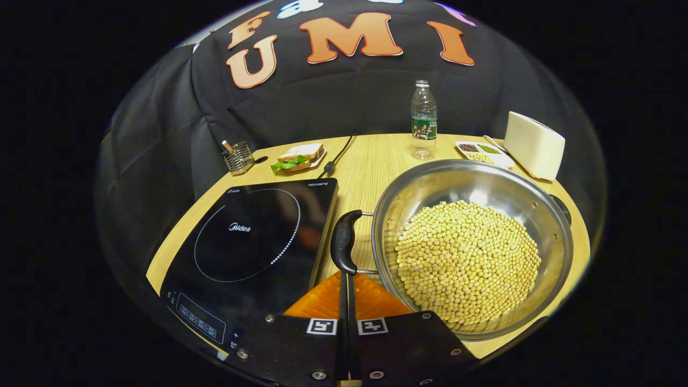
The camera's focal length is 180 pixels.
Nearer to camera: point column 281, row 211, or the black induction cooktop located at column 253, row 236?
a. the black induction cooktop located at column 253, row 236
b. point column 281, row 211
a
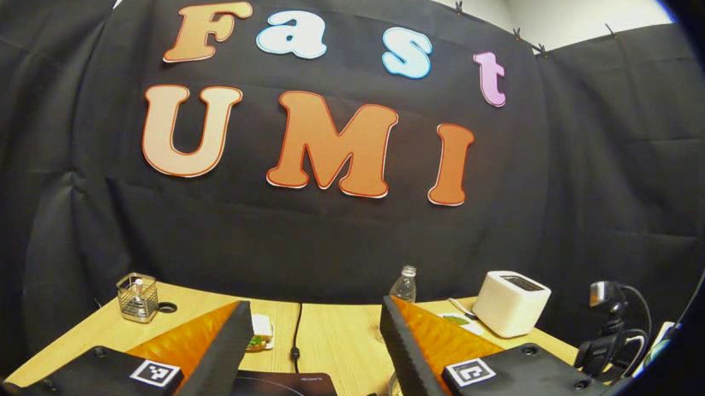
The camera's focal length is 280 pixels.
Nearer to camera: point column 130, row 96, or point column 451, row 294?
a. point column 451, row 294
b. point column 130, row 96
b
